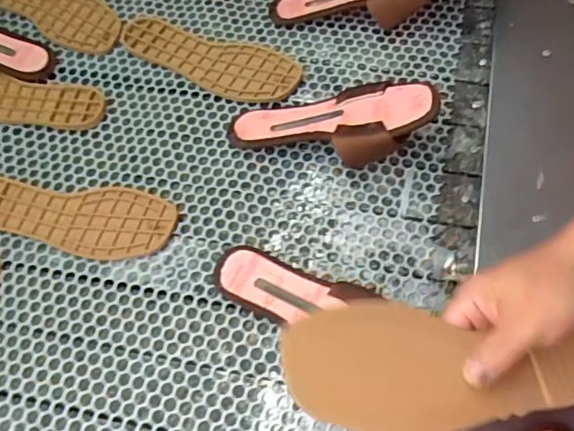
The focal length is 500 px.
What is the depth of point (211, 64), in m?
0.65
